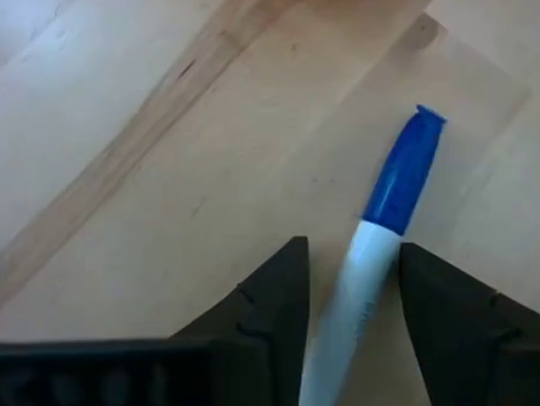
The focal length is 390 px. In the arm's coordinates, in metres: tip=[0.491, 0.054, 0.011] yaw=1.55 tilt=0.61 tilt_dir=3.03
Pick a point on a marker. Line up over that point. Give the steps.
Marker: at (402, 181)
Spot straight below the gripper: (357, 259)
Offset right in the image ~ 0.010 m
Offset up in the image ~ 0.018 m
Image right, in the arm's axes = (cos(yaw), sin(yaw)) = (cos(1.55), sin(1.55)) = (0.021, 1.000)
Image up, in the arm's axes = (-sin(yaw), cos(yaw)) = (-1.000, 0.021)
Move = offset right * image right + offset up * image up = 0.010 * (0.021, 1.000) + 0.018 * (-1.000, 0.021) = (-0.018, 0.010) m
Goal = tip + move = (0.491, 0.054) + (-0.018, 0.010) = (0.473, 0.064) m
Distance to move = sqrt((-0.018)**2 + 0.010**2) = 0.021 m
Lined up to begin with (within 0.02 m)? 0.021 >= 0.02, so no
